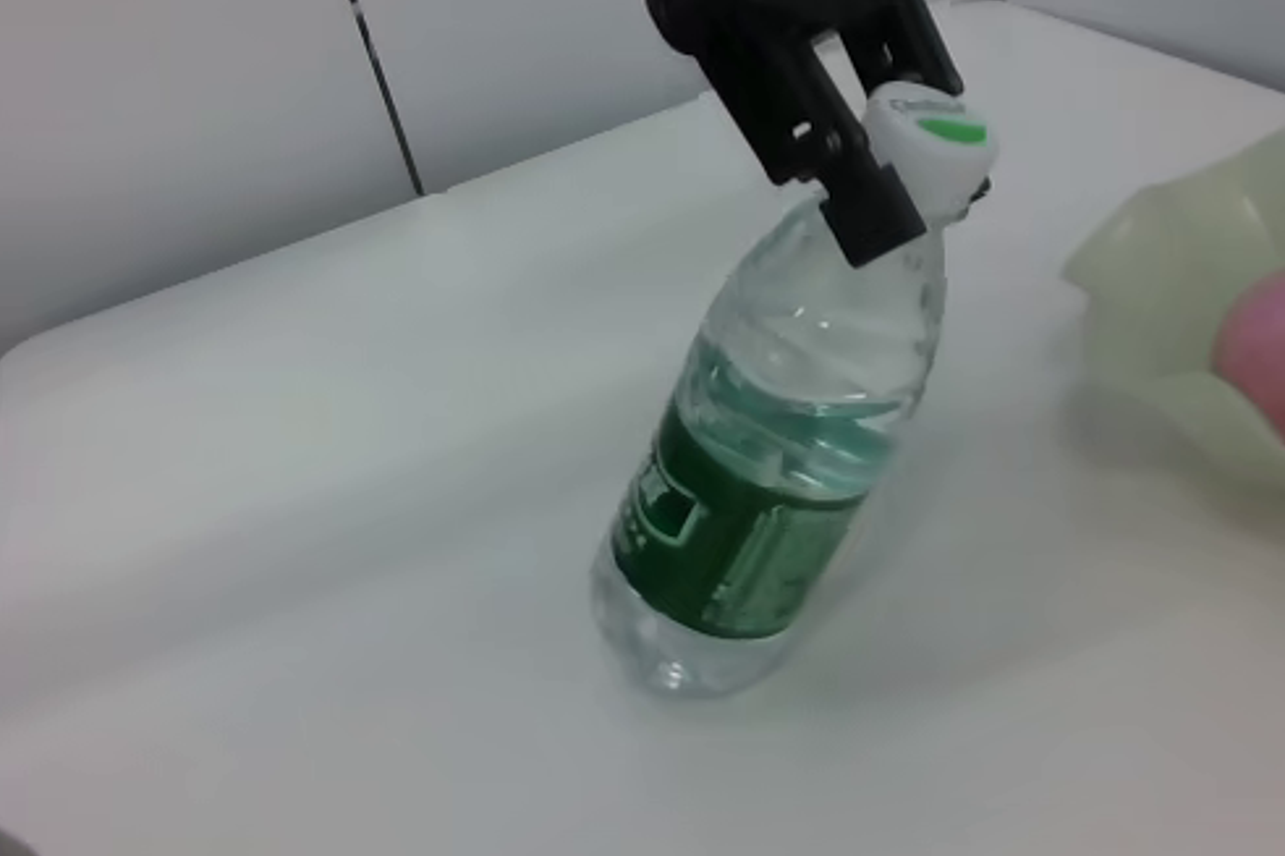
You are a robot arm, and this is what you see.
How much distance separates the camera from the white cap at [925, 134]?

~376 mm

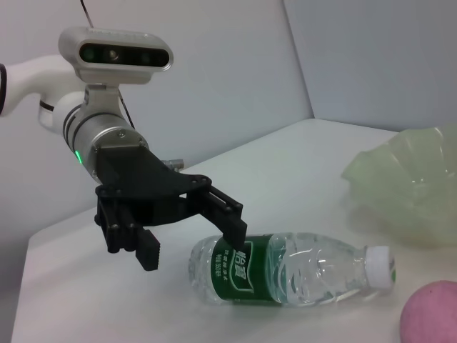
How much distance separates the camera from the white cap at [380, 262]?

~336 mm

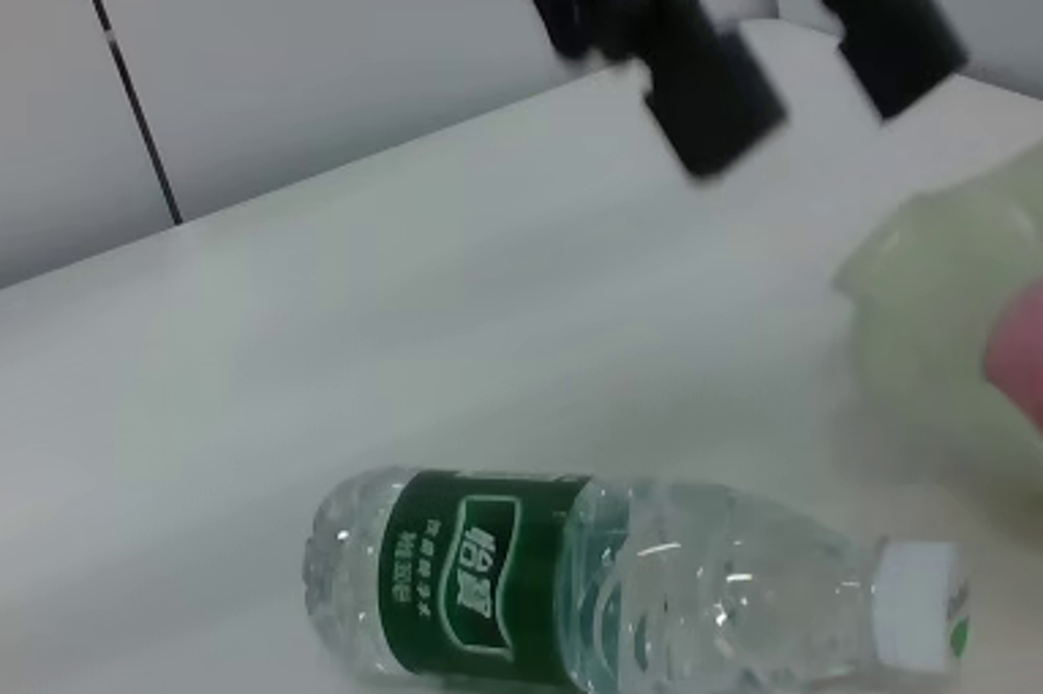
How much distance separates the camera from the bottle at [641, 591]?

~420 mm

